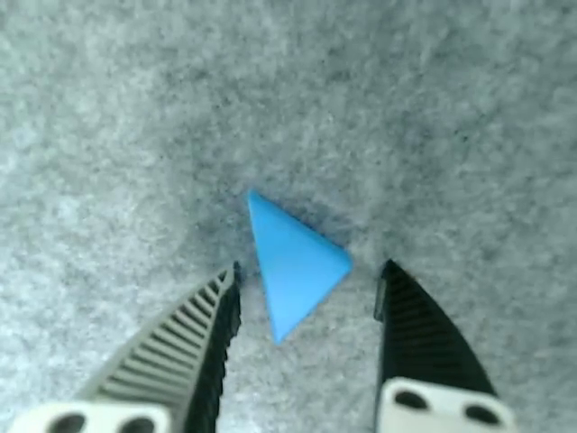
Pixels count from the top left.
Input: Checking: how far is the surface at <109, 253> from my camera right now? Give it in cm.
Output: The range from the camera to the surface at <109, 253> is 11.3 centimetres.
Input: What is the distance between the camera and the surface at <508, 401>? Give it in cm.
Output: Relative to the camera, the surface at <508, 401> sits at a depth of 14.3 centimetres.
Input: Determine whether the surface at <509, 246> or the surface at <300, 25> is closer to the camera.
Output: Checking the surface at <509, 246> against the surface at <300, 25>, the one with less depth is the surface at <300, 25>.
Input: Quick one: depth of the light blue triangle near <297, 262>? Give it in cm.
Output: From the viewpoint of this photo, the light blue triangle near <297, 262> is 10.9 centimetres away.
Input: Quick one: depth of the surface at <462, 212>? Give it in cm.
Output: The surface at <462, 212> appears at a camera distance of 11.0 centimetres.
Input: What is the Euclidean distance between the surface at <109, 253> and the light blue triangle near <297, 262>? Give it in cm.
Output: The real-world distance between the surface at <109, 253> and the light blue triangle near <297, 262> is approximately 5.2 centimetres.
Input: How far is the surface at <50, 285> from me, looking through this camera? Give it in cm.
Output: In this image, the depth of the surface at <50, 285> is roughly 11.7 centimetres.
